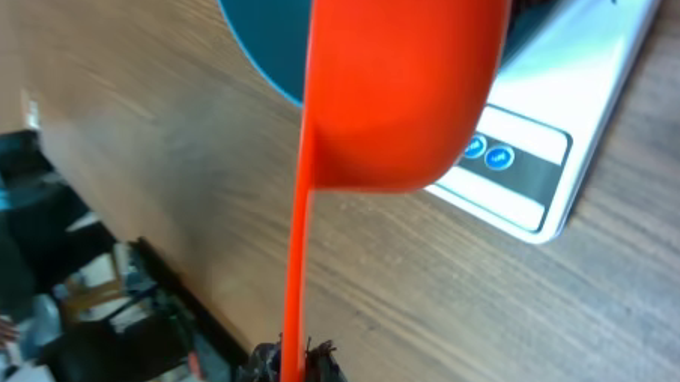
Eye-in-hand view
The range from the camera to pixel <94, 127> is 26.0 inches.
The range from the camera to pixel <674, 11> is 7.5 inches.
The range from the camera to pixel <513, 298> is 10.8 inches.
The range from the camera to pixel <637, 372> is 9.4 inches.
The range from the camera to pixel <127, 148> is 23.5 inches.
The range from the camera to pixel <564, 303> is 10.0 inches.
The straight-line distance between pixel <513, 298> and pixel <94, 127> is 23.8 inches.
